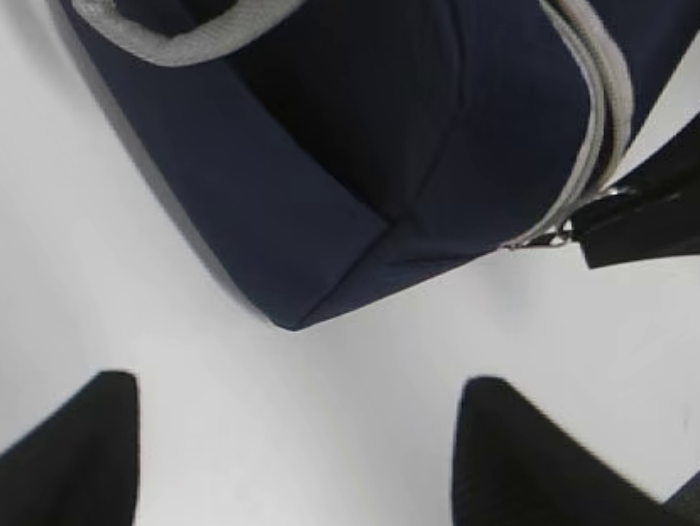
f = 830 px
relative depth the spot at (416, 323) wrt the spot at (21, 313) = 6.4 centimeters
depth at the spot at (218, 398) = 38.8 centimeters
the spot at (21, 313)–the spot at (371, 399) distance = 16.7 centimeters
camera-to-spot at (371, 399) distance = 40.6 centimeters
the spot at (191, 276) / the spot at (364, 504) distance = 13.5 centimeters
the spot at (191, 276) camera range = 38.1 centimeters
